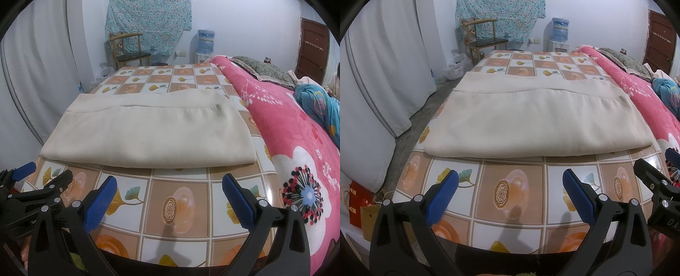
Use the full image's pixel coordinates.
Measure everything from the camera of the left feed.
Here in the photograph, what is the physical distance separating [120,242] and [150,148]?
0.16m

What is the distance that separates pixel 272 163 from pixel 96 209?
0.934 ft

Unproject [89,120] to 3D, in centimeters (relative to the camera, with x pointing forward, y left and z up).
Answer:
(27.1, 19.0, 5.0)

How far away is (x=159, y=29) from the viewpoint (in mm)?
1448

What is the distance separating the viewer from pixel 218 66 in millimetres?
600

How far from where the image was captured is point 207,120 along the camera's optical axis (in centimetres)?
26.1

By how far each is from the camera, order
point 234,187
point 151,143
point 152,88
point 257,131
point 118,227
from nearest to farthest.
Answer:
point 234,187, point 118,227, point 151,143, point 257,131, point 152,88

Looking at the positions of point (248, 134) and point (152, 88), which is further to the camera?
point (152, 88)

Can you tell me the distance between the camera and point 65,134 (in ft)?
0.85

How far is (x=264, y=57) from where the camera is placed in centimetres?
145.7

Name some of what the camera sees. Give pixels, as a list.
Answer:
- pink floral blanket (297, 135)

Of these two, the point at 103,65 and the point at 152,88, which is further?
the point at 103,65

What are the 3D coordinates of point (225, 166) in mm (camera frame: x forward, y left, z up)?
(207, -97, -44)

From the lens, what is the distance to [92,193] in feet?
0.25

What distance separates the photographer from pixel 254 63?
20.20 inches

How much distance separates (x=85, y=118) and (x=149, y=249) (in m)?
0.31

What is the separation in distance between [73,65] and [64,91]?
52.3cm

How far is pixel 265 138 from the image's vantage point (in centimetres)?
25.0
